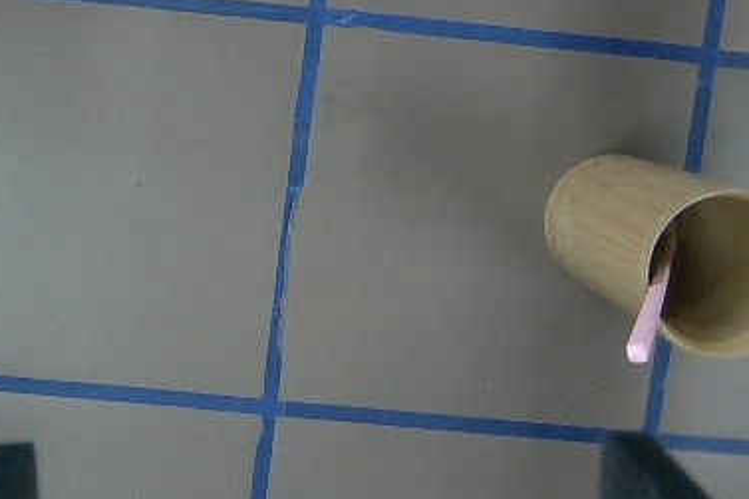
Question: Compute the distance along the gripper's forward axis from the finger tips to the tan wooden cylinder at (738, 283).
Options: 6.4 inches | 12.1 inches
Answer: 12.1 inches

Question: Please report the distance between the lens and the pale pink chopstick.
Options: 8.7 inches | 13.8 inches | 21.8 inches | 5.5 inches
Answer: 13.8 inches

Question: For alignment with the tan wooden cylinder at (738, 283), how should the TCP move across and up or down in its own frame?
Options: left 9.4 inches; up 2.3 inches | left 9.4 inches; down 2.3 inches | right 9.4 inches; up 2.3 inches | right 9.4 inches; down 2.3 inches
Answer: right 9.4 inches; down 2.3 inches

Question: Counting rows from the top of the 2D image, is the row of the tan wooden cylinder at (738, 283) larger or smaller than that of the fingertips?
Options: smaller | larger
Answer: smaller

